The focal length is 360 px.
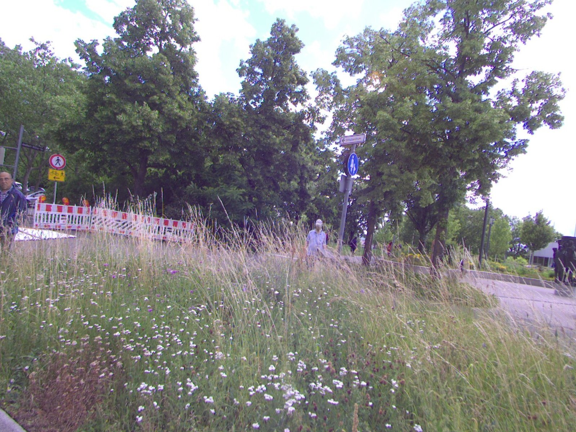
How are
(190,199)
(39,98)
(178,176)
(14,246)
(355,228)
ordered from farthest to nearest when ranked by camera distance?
(355,228), (39,98), (178,176), (190,199), (14,246)

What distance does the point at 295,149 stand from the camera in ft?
64.5

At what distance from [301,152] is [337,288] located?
1507 cm

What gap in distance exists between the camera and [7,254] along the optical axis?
450cm

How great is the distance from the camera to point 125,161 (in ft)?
60.9

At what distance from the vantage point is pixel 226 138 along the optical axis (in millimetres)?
18100

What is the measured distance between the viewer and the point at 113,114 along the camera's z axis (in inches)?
629

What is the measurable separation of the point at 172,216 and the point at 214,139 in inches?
160

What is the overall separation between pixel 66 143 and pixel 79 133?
2.46ft

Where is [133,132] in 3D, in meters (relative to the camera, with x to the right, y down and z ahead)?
(-6.36, -3.31, 14.85)

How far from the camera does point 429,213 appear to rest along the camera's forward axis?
94.1 ft

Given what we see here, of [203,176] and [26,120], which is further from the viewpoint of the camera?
[26,120]

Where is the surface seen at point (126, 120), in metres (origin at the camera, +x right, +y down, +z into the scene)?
(-6.52, -3.70, 14.60)

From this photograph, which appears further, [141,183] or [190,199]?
[141,183]

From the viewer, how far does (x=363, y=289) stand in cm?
577

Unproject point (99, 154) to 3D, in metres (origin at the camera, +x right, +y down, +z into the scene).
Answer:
(-10.76, -3.39, 20.62)

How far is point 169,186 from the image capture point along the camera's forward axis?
19.8 metres

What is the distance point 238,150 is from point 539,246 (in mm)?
28483

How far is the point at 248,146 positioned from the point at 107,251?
51.9 ft

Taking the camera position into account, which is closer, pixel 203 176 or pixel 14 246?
pixel 14 246

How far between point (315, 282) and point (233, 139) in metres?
13.6

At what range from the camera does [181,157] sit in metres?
17.6

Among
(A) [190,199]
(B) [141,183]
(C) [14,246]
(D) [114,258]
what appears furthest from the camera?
(B) [141,183]
